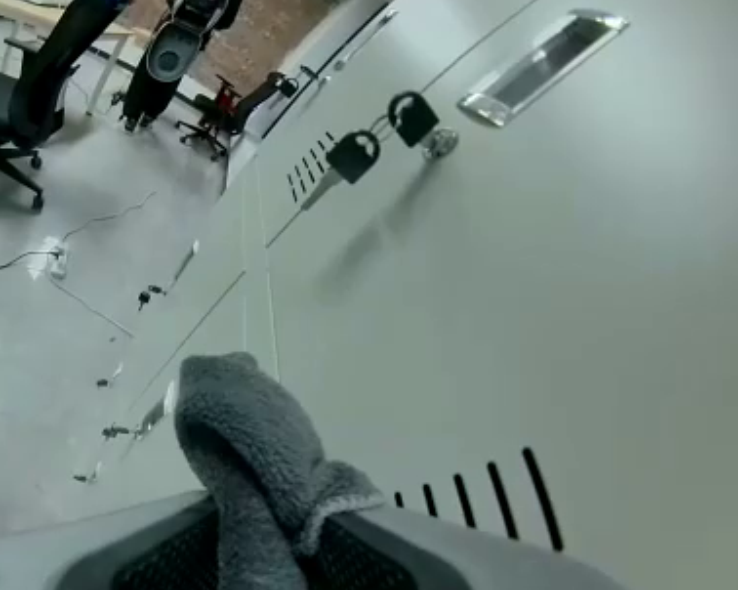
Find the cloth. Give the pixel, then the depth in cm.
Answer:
(260,528), 6.6 cm

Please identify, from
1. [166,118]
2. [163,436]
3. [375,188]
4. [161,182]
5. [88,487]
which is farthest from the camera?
[166,118]

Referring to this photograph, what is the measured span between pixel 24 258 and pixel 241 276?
1323mm

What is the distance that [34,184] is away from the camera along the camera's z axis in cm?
80.0

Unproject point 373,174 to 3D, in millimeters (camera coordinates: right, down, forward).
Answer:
(5, -76, 189)

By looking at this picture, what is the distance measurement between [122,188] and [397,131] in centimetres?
210.6

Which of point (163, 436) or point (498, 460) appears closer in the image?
point (498, 460)

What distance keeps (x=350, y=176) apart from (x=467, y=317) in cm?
9.4

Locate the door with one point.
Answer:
(582, 276)

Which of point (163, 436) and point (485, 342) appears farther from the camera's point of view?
point (163, 436)

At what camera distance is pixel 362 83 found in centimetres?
27.6

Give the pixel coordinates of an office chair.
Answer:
(6, 88)

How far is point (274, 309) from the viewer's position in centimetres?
19.1

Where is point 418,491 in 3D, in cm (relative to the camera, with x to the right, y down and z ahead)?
(2.0, 6.1, 8.5)

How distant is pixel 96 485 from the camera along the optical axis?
33.7 cm

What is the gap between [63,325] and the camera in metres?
0.701

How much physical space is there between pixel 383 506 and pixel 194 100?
3986 millimetres

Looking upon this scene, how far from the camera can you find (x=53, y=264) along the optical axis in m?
0.779

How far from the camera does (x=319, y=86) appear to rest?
14.29 inches

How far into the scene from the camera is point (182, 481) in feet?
0.542
